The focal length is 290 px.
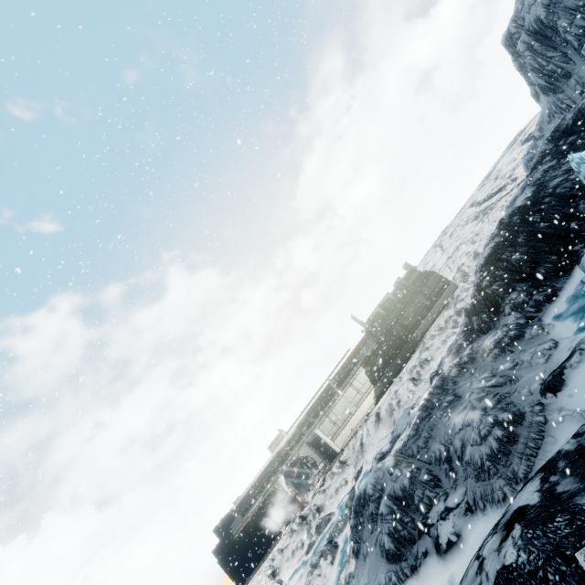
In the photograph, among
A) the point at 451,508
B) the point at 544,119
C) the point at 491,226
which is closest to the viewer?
the point at 451,508

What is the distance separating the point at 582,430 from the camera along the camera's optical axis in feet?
19.8

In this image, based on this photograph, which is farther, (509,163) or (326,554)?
(509,163)

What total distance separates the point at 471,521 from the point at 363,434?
15647mm

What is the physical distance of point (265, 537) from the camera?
991 inches

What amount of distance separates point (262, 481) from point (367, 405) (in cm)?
1282

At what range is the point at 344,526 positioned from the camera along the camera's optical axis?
15484 mm

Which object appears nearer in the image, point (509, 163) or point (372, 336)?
point (372, 336)

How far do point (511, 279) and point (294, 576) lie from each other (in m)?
21.7

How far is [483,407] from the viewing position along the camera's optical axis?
9211 mm

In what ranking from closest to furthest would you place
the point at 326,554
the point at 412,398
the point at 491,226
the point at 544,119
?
the point at 326,554 → the point at 412,398 → the point at 544,119 → the point at 491,226

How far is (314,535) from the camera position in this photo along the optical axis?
62.4 ft

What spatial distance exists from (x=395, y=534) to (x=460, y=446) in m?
3.39

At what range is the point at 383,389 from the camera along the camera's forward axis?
26.0 metres

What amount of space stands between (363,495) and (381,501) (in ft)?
4.21

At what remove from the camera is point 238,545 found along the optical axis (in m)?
25.5

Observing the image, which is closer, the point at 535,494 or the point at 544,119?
the point at 535,494

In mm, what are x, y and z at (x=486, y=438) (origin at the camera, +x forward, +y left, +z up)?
(8023, -5328, -3999)

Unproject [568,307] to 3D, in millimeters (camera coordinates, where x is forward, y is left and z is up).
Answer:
(10594, -9981, -546)

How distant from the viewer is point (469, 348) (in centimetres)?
1290

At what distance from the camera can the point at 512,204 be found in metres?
19.2

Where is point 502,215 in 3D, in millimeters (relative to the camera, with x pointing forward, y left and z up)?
(31031, -22255, 8194)

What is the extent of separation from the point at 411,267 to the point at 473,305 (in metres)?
26.4
